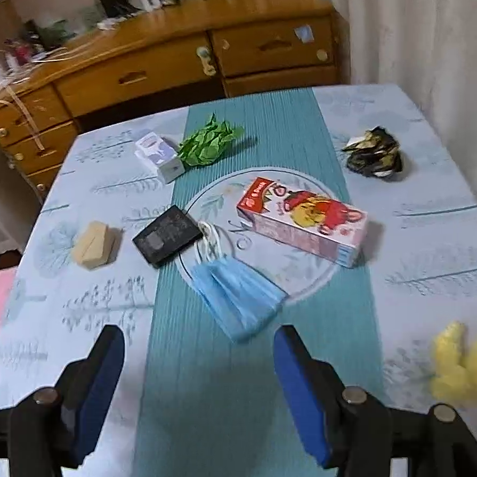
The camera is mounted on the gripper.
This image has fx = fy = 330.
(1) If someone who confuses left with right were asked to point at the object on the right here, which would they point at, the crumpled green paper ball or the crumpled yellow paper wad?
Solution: the crumpled green paper ball
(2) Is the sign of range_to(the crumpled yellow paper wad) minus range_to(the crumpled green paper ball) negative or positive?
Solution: negative
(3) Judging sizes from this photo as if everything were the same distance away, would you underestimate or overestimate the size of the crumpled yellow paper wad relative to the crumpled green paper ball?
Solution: overestimate
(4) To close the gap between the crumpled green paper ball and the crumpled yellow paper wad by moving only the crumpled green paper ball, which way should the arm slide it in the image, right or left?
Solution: right
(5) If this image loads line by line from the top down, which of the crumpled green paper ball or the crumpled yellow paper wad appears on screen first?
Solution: the crumpled green paper ball
